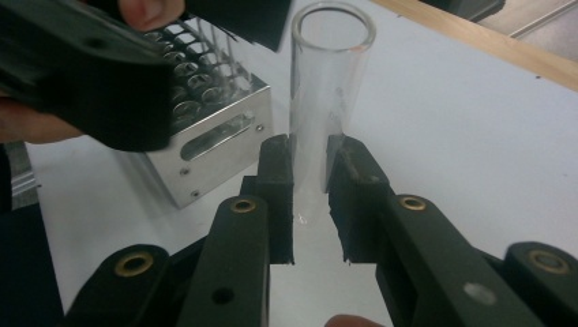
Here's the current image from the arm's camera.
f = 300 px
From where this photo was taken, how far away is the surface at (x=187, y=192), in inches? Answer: About 9 inches from the camera.
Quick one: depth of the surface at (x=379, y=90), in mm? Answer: The surface at (x=379, y=90) sits about 332 millimetres away.
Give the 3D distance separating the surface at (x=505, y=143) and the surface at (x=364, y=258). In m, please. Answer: Around 0.27 metres.
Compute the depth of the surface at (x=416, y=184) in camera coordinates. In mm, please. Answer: Depth: 253 millimetres.
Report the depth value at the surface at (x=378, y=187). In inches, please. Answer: That's 3 inches.
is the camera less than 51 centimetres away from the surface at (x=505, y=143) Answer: yes
